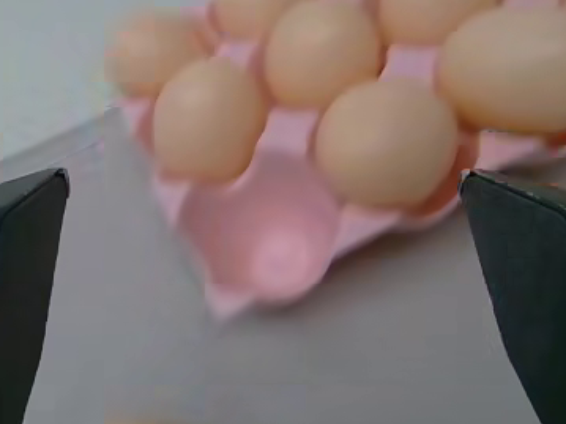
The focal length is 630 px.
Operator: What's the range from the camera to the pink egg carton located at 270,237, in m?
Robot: 0.203 m, roughly.
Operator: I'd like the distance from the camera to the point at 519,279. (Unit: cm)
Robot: Roughly 9.3 cm.
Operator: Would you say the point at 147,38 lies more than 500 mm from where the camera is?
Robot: No.
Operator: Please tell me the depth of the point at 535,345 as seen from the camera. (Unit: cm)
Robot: The point at 535,345 sits about 9.0 cm away.
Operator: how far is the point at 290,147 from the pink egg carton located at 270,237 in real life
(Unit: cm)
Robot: Somewhere around 3.0 cm.
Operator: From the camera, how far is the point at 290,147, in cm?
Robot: Roughly 19.7 cm.
